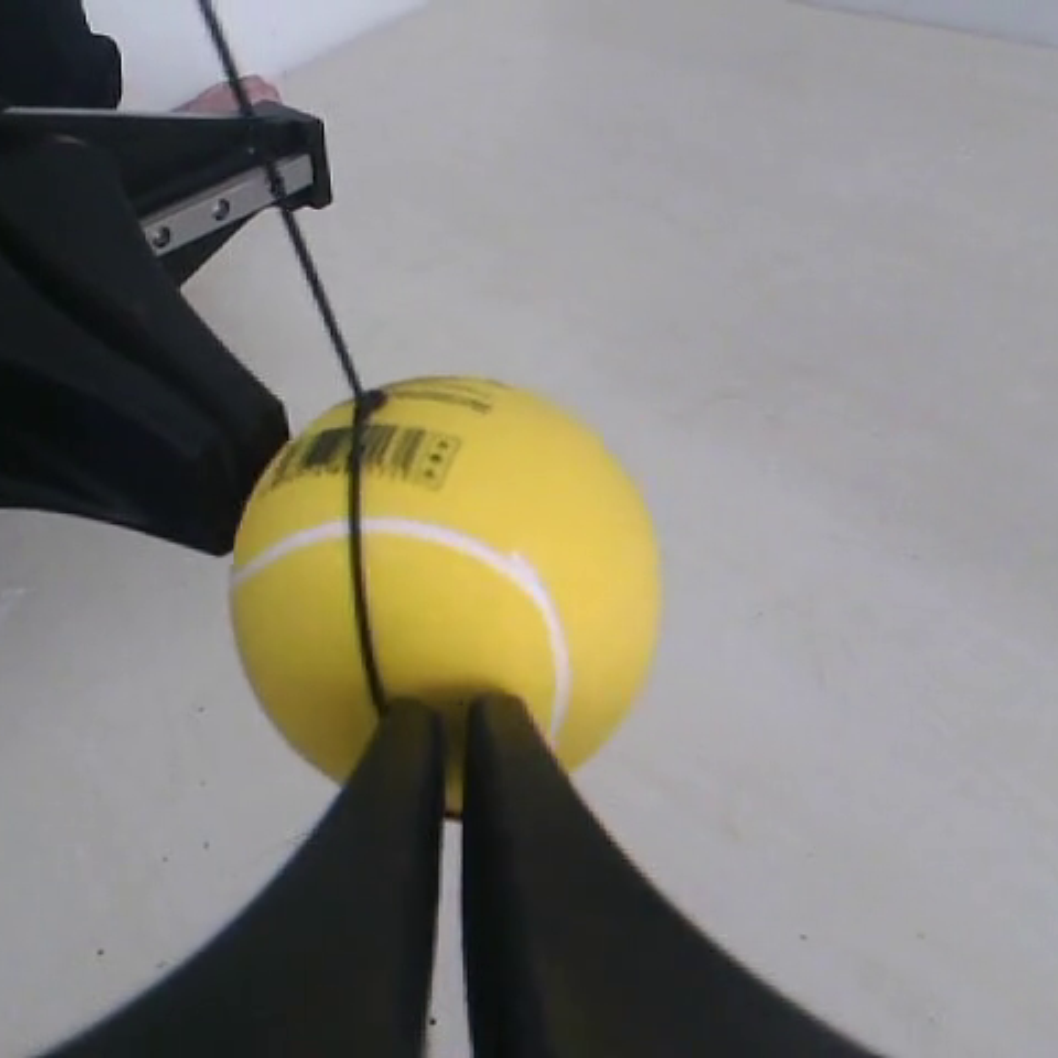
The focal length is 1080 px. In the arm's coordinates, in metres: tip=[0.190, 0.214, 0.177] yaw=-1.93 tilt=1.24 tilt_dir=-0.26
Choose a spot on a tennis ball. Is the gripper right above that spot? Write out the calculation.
Tennis ball: pixel (510, 596)
Spot straight below the gripper: (455, 772)
Error right in the picture ≈ 0.010 m
Error up in the picture ≈ 0.009 m
Picture right, in the arm's axes = (cos(yaw), sin(yaw)) = (cos(-1.93), sin(-1.93)) = (-0.352, -0.936)
Picture up, in the arm's axes = (-sin(yaw), cos(yaw)) = (0.936, -0.352)
Move = error right * picture right + error up * picture up = 0.010 * (-0.352, -0.936) + 0.009 * (0.936, -0.352) = (0.005, -0.013) m
New position = tip + move = (0.190, 0.214) + (0.005, -0.013) = (0.195, 0.201) m
Length of the move = sqrt(0.005^2 + (-0.013)^2) = 0.014 m
Lined up (within 0.02 m)? 0.014 < 0.02, so yes
